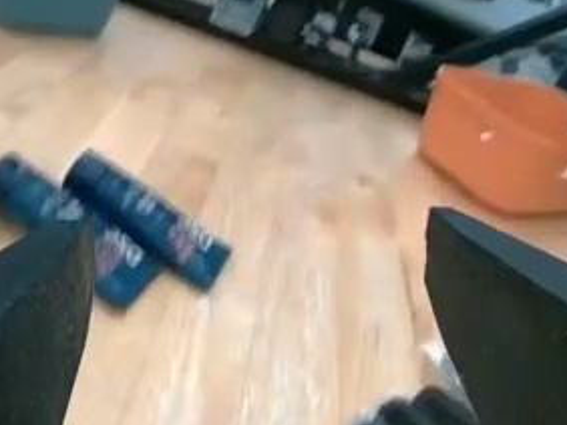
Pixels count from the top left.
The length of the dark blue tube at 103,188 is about 10.2 cm.
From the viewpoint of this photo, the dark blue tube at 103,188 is 36.6 cm away.
